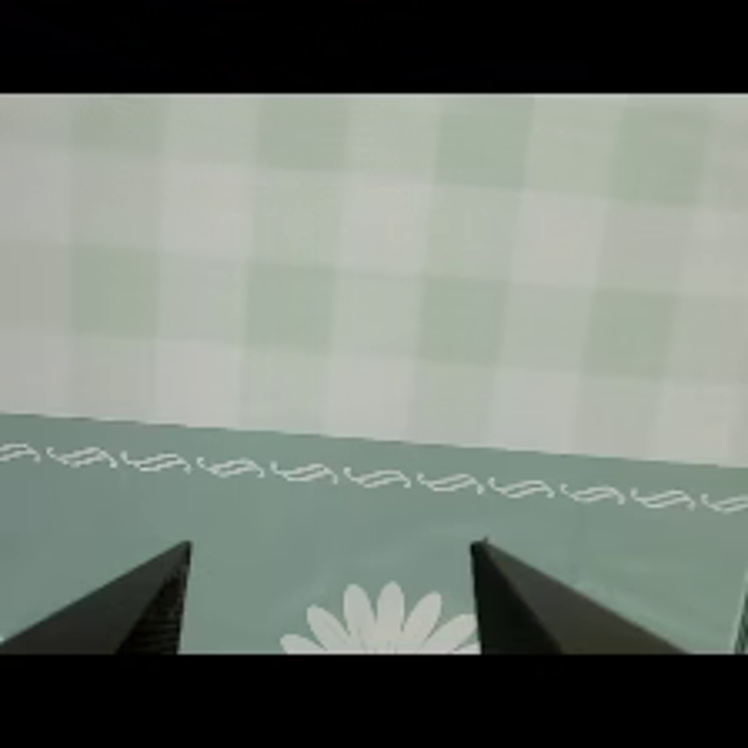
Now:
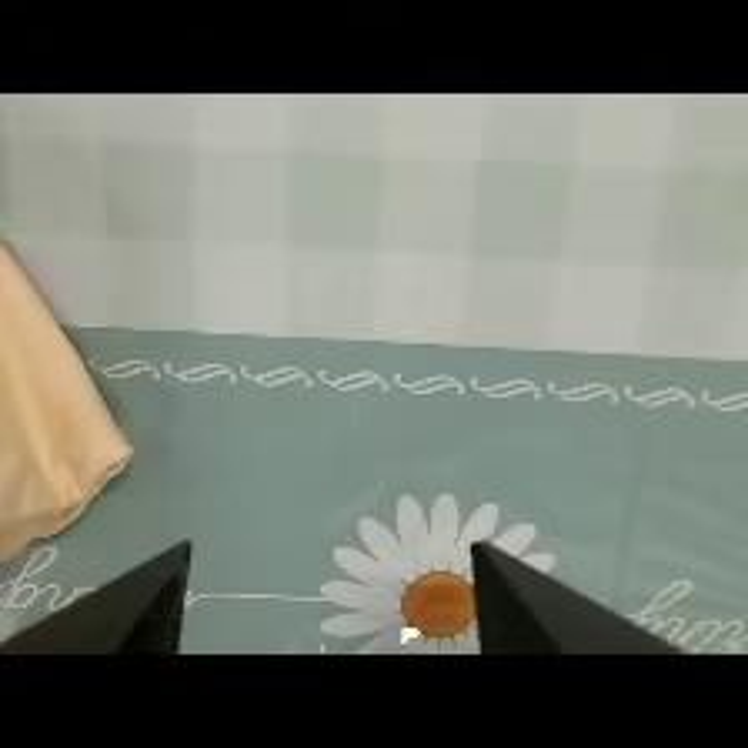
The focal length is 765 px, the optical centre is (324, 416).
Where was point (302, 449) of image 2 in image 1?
[253, 537]
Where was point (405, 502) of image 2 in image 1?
[352, 591]
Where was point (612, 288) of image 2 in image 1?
[547, 392]
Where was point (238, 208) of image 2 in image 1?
[199, 308]
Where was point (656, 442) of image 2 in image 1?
[590, 536]
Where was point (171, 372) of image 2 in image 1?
[128, 461]
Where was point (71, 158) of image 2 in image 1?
[40, 257]
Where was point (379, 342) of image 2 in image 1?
[329, 436]
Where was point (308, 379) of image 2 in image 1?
[261, 470]
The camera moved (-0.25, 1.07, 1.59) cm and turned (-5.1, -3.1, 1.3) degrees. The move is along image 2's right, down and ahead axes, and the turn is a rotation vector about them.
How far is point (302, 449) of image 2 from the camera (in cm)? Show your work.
Match in image 1: (253, 537)
Lens distortion: small
Corrected for the turn = (253, 537) rotated by (5.1, 3.1, -1.3) degrees = (297, 469)
Disparity in y = 469 − 449 = 20 px
Pixels from centre = 469 − 416 = 53 px
Depth = (focal length × move down − pixels from centre × move ahead) / disparity = (765 × 1.07 − 53 × 1.59) / 20 = (818.55 − 84.27) / 20 = 734.28 / 20 = 36.7 cm
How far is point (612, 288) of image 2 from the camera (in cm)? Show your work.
Match in image 1: (547, 392)
Lens distortion: small
Corrected for the turn = (547, 392) rotated by (5.1, 3.1, -1.3) degrees = (593, 317)
Disparity in y = 317 − 288 = 29 px
Pixels from centre = 317 − 416 = -99 px
Depth = (focal length × move down − pixels from centre × move ahead) / disparity = (765 × 1.07 − (-99) × 1.59) / 29 = (818.55 − (-157.41)) / 29 = 975.96 / 29 = 33.7 cm
